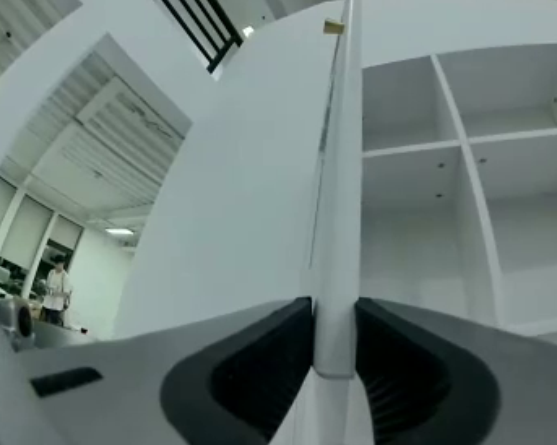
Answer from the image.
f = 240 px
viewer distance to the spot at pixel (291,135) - 1.01 m
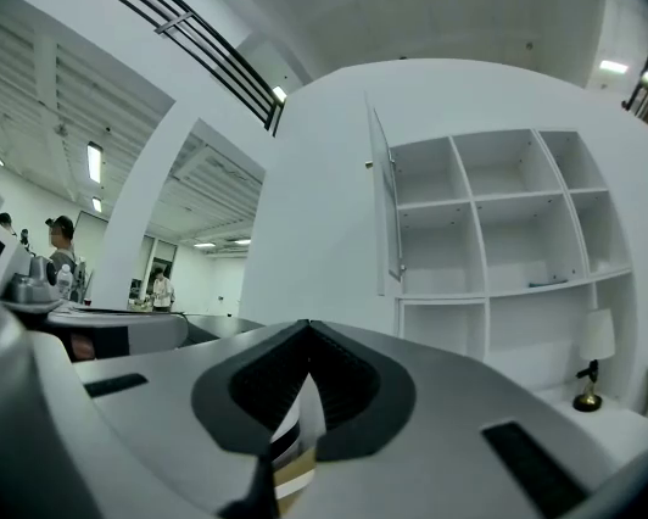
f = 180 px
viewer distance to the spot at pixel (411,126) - 0.98 m
